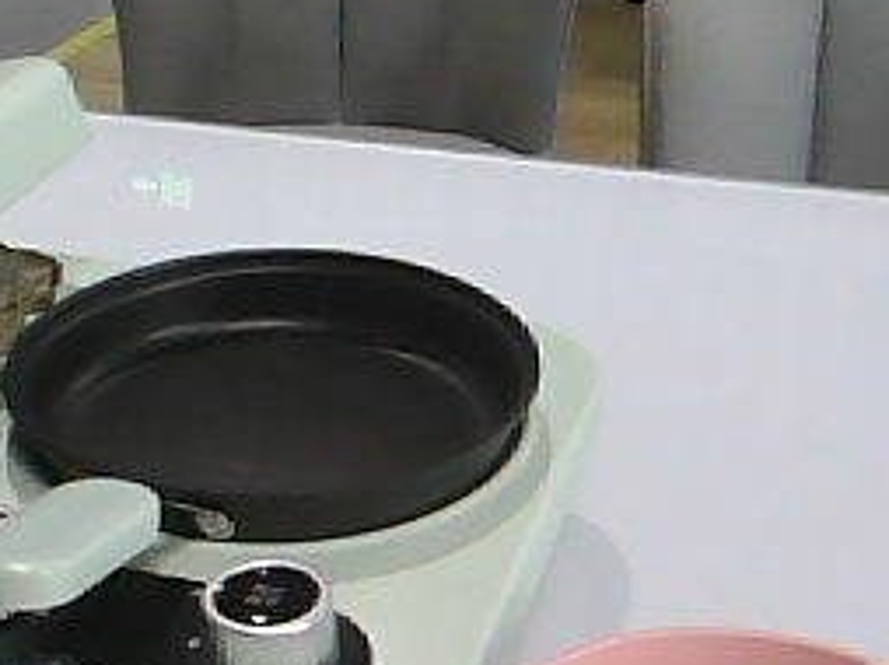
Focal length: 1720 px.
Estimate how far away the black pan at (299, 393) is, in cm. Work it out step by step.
Real size ≈ 15.8 cm
Edge pixels: (5, 393), (533, 393)
Size in the image = 533 − 5 = 528 px
Depth = focal length × real size ÷ size in the image = 1720 × 15.8 ÷ 528 = 51.5 cm
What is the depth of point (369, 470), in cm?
51.1
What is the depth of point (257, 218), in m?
0.832
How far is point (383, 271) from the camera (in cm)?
59.1
